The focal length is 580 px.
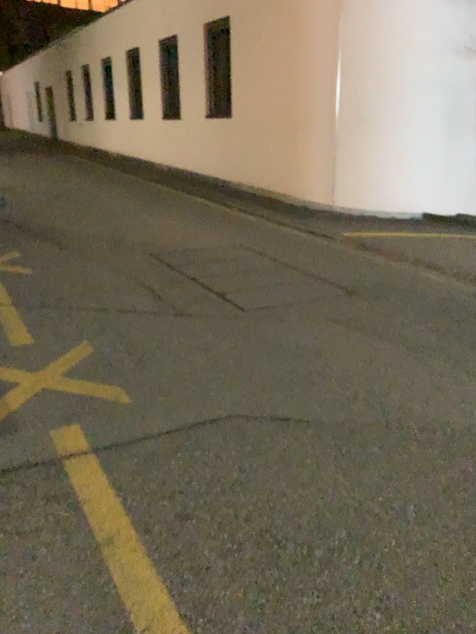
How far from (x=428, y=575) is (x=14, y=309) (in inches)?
146

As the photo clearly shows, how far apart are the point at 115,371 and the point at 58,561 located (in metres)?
1.62

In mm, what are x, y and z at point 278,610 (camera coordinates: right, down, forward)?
(134, 967, 1922)

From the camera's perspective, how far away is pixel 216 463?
107 inches

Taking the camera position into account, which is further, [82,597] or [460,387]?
[460,387]

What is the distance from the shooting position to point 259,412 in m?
3.20

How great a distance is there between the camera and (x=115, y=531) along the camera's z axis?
2242mm

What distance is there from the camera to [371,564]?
6.95 feet

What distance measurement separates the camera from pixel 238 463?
107 inches

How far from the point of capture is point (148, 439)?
9.55 ft

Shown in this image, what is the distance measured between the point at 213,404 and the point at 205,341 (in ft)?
3.01

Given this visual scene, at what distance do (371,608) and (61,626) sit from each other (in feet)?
3.29

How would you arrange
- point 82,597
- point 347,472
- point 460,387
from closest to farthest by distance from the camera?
point 82,597
point 347,472
point 460,387

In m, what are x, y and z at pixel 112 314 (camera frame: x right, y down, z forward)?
(-0.99, -0.02, 4.60)

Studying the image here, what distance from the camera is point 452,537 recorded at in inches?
88.9

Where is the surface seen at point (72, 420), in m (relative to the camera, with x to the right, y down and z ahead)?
(-0.87, 0.54, 3.04)

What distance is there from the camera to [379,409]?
10.6 ft

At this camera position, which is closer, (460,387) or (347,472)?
(347,472)

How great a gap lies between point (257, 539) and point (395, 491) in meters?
0.69

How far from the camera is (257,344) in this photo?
13.5 feet

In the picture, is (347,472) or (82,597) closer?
(82,597)

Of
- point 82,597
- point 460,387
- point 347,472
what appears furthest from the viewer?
point 460,387

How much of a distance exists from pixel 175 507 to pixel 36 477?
0.65 m
